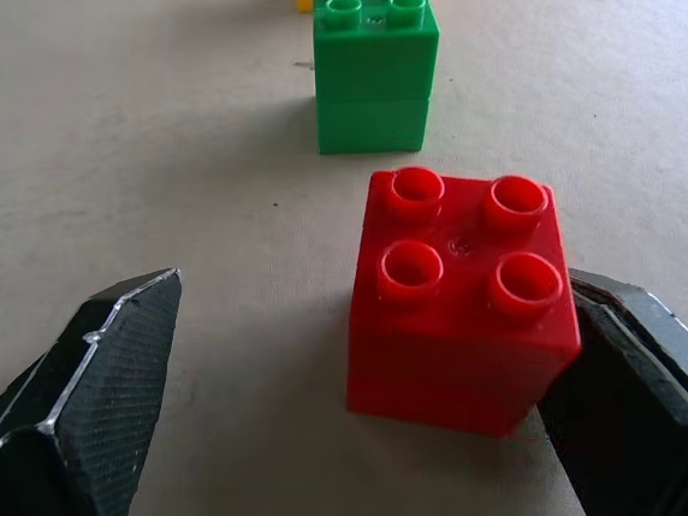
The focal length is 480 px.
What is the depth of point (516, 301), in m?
0.065
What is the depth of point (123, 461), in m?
0.070
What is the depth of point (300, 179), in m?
0.138
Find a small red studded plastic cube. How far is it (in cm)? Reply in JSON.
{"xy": [463, 320], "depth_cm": 7.0}
